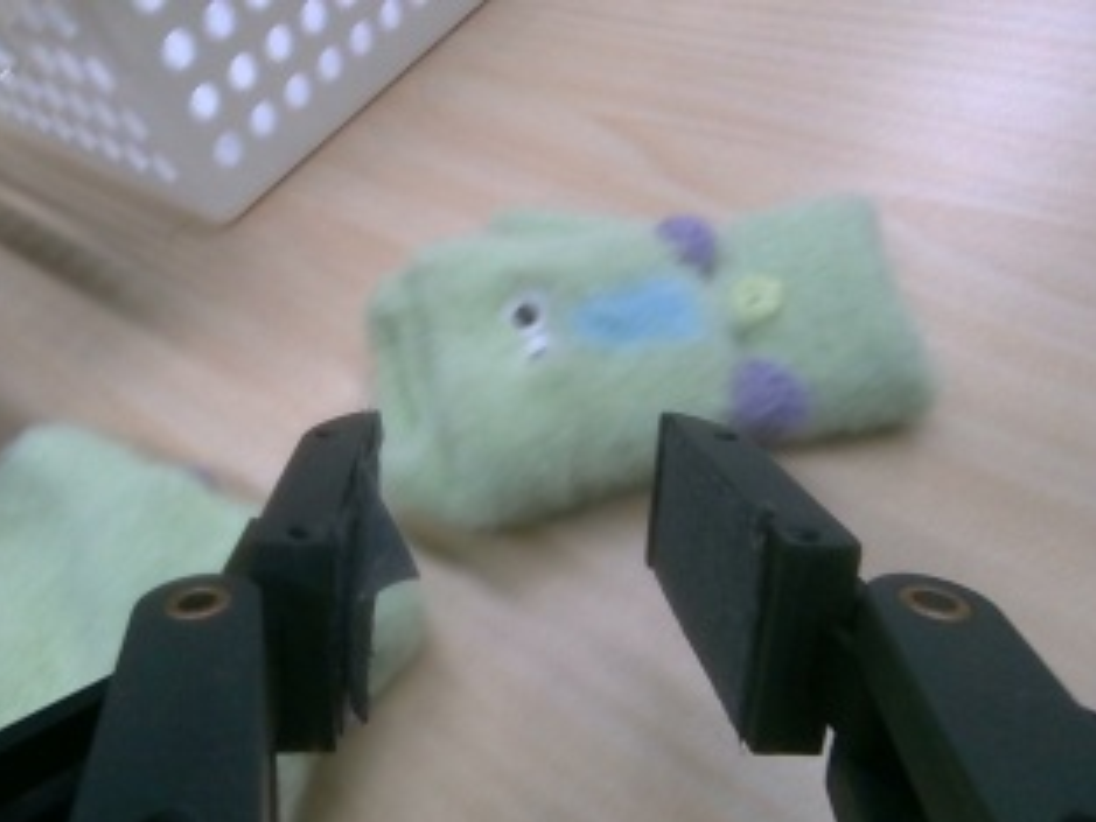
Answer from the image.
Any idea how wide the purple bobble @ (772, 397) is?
0.013 meters
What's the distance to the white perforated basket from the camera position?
0.204 meters
